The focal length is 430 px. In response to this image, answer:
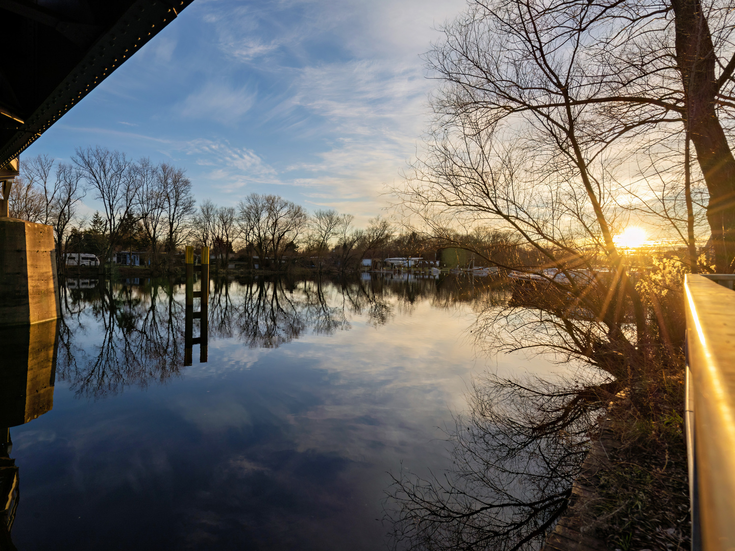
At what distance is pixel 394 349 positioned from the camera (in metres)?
14.0

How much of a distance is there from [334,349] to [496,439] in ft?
25.4

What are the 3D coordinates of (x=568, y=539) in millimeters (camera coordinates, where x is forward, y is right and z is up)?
(3794, 1755, -2301)

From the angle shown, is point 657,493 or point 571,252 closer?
point 657,493

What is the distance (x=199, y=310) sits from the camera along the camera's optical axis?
76.8 ft

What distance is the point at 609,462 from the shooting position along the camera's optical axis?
194 inches

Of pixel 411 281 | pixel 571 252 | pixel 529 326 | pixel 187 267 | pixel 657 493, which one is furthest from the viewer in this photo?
pixel 411 281

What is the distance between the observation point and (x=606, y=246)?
8704mm

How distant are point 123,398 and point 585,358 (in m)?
10.3

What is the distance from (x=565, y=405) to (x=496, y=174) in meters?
4.84

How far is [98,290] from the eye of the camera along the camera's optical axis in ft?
111

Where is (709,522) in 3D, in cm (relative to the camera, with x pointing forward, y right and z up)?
(40, 31, -22)

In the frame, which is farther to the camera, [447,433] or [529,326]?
[529,326]

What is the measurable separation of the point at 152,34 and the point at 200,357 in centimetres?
992

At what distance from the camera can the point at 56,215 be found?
4971cm

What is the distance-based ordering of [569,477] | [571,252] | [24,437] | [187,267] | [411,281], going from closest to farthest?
[569,477] → [24,437] → [571,252] → [187,267] → [411,281]

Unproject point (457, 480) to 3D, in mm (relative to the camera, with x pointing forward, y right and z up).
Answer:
(5922, 1223, -2813)

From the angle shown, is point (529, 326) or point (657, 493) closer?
point (657, 493)

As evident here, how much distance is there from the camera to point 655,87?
26.7 ft

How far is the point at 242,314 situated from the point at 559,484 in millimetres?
18620

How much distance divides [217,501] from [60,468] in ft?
8.60

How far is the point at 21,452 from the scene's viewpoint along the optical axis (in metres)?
6.50

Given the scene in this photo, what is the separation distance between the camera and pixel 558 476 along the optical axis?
5.93m
